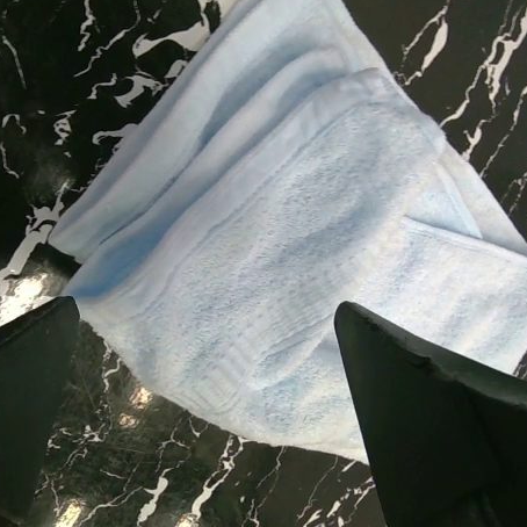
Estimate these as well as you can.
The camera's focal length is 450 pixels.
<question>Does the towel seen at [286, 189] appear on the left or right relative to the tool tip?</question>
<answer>right</answer>
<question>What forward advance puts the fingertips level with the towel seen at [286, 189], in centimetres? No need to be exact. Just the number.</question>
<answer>6</answer>
